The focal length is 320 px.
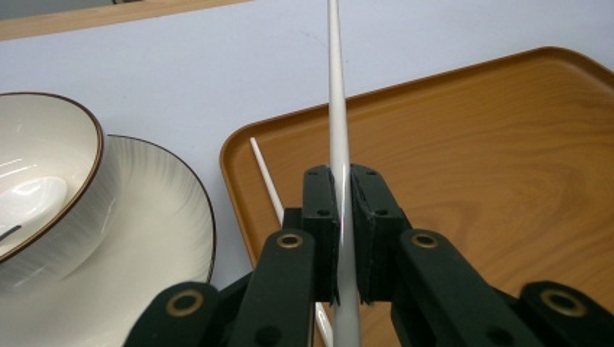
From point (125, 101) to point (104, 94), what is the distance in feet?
0.08

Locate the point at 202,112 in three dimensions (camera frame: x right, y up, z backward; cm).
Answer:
(-9.1, 5.3, -27.1)

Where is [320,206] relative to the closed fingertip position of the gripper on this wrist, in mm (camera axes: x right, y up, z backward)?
(-6, -1, 32)

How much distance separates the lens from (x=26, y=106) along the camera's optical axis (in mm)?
174

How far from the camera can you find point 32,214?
0.582ft

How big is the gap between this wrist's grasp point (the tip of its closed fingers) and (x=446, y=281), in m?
0.06

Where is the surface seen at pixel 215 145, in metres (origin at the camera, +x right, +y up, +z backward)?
(-0.073, 0.023, -0.248)

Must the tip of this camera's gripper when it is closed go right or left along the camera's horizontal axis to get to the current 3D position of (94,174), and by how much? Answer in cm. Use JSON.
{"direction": "left", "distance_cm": 10.6}

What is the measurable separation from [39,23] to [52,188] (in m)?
0.30

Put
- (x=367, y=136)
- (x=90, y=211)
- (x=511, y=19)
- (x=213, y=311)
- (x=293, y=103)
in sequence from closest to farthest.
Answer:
(x=213, y=311), (x=90, y=211), (x=367, y=136), (x=293, y=103), (x=511, y=19)

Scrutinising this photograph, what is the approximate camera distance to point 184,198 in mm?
201

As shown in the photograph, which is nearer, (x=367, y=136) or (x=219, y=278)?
(x=219, y=278)

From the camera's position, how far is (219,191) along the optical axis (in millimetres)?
223

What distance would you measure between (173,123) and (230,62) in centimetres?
9.5

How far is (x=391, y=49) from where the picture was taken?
1.107 feet

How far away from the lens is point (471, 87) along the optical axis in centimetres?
29.9

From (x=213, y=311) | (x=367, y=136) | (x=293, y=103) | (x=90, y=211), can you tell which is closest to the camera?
(x=213, y=311)

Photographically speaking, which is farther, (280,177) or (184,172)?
(280,177)

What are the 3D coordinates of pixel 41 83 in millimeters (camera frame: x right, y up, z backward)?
(-246, 84, -288)

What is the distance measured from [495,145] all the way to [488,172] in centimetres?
3.3

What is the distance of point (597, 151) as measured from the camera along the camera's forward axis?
254 millimetres

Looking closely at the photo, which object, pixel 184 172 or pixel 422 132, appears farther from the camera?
pixel 422 132

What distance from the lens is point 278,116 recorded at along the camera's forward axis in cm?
25.1

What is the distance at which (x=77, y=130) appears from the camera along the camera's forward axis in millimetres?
175

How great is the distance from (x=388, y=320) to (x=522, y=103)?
0.789ft

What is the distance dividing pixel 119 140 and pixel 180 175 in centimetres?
5.1

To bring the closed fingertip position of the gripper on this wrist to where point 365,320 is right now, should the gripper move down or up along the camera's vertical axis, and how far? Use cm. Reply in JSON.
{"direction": "down", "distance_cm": 7.4}
